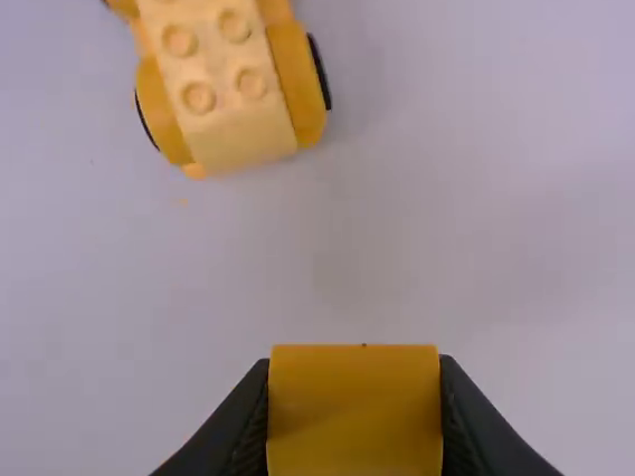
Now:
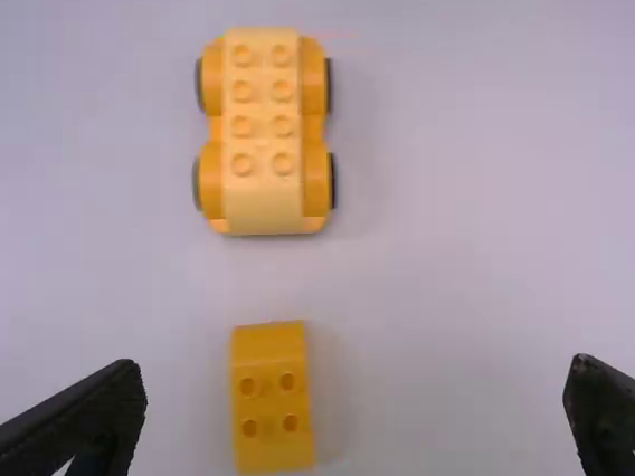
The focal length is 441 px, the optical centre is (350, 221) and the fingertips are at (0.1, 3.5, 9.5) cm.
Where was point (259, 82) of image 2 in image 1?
out of view
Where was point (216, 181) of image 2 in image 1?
[169, 124]
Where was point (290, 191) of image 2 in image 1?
[271, 118]
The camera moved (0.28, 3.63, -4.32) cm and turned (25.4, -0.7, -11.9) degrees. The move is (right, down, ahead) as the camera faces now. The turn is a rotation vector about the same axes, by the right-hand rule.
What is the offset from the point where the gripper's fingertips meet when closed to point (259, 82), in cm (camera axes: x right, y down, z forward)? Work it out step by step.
Match in image 1: out of view, so can't triangulate
Depth by eye ≈ 18.2 cm
Right of the camera = (x − centre x) × depth ÷ focal length = (259 − 350) × 18.2 ÷ 441 = -3.8 cm
Down from the camera = (y − centre y) × depth ÷ focal length = (82 − 221) × 18.2 ÷ 441 = -5.7 cm
From the fingertips = (right, down, depth) − fingertips = (-3.8, -5.7, 18.2) − (0.1, 3.5, 9.5) = (-3.9, -9.2, 8.7) cm
Would the fingertips close on that exact spot? no
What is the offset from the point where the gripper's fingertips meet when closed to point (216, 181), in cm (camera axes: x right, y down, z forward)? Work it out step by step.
Match in image 1: (169, 124)
Lens distortion: small
Without the rotation = (169, 124) rotated by (-25.4, 0.7, 11.9) degrees = (181, 287)
Parallax in y = 287 − 181 = 106 px
Pixels from centre = 287 − 221 = 66 px
Depth = (focal length × move down − pixels from centre × move ahead) ÷ parallax = (441 × 3.63 − 66 × (-4.32)) ÷ 106 = (1600.83 − (-285.12)) ÷ 106 = 1885.95 ÷ 106 = 17.8 cm
Right of the camera = (x − centre x) × depth ÷ focal length = (216 − 350) × 17.8 ÷ 441 = -5.4 cm
Down from the camera = (y − centre y) × depth ÷ focal length = (181 − 221) × 17.8 ÷ 441 = -1.6 cm
From the fingertips = (right, down, depth) − fingertips = (-5.4, -1.6, 17.8) − (0.1, 3.5, 9.5) = (-5.5, -5.1, 8.3) cm
Would the fingertips close on that exact spot? no
